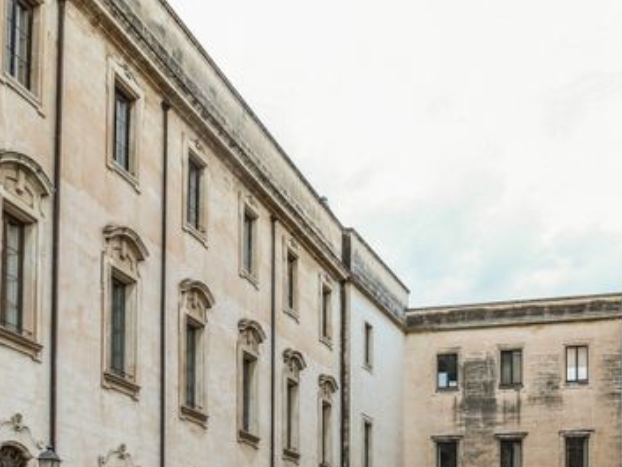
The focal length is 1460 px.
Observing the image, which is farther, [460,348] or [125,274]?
[460,348]

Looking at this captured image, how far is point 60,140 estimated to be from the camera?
24846 mm

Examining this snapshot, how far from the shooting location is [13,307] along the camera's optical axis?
76.2 ft

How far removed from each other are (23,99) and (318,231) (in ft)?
66.5

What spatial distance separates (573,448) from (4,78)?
32946 mm

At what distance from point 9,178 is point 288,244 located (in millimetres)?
17952

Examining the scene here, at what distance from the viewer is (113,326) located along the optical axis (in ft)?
91.0

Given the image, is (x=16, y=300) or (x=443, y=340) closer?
(x=16, y=300)

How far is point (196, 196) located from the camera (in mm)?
33077

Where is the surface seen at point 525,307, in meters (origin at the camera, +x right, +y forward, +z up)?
(7.85, 52.91, -2.70)

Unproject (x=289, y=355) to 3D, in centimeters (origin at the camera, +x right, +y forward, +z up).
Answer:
(-57, 3942, -330)

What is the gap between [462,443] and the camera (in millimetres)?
52203

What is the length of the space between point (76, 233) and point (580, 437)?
29735 mm

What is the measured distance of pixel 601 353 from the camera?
51.5 metres

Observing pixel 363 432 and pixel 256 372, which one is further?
pixel 363 432

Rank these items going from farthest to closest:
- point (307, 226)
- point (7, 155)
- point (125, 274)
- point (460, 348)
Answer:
point (460, 348) → point (307, 226) → point (125, 274) → point (7, 155)

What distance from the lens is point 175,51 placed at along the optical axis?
3156 cm

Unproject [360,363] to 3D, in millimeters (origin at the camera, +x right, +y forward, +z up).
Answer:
(1617, 47610, -4276)

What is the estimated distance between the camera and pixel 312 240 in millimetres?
42252

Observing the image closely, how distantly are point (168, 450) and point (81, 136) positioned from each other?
7.23 m

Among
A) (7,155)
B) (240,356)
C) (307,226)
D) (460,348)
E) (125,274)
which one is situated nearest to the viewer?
(7,155)

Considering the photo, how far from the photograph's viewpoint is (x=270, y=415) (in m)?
37.4

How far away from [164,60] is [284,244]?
10.6 meters
